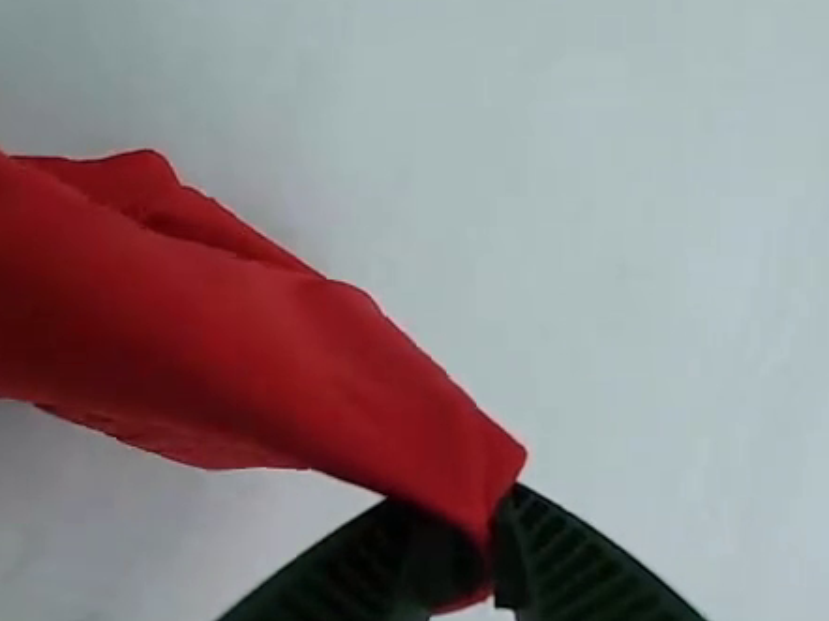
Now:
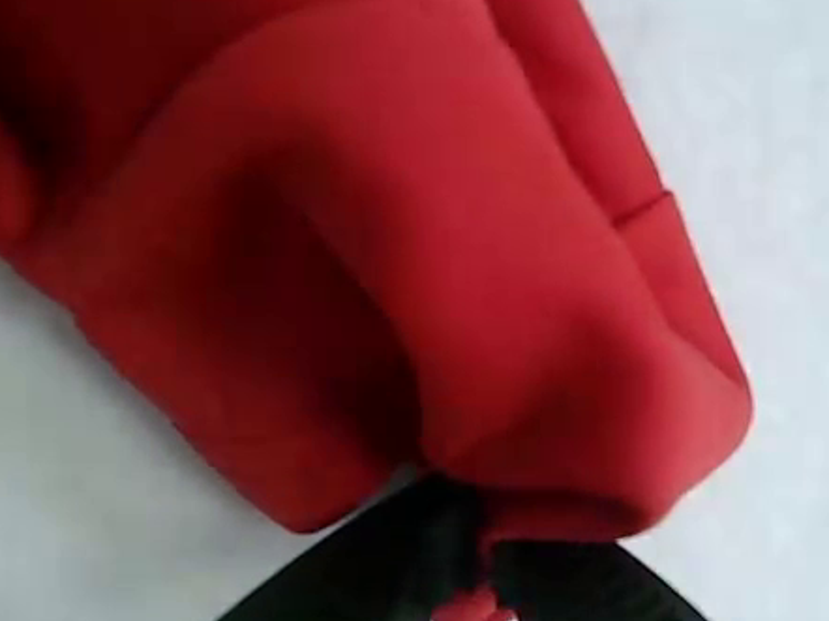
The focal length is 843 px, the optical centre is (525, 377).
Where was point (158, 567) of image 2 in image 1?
out of view
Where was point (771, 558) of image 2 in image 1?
out of view
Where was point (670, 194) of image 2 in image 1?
out of view
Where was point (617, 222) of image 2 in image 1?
out of view
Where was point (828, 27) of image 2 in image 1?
hidden
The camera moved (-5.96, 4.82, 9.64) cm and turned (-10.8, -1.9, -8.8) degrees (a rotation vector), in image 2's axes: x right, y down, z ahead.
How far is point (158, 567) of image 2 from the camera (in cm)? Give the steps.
Match in image 1: out of view, so can't triangulate
Depth by eye ≈ 11.8 cm
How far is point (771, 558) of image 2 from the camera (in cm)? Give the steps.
Match in image 1: out of view, so can't triangulate
Depth by eye ≈ 13.2 cm
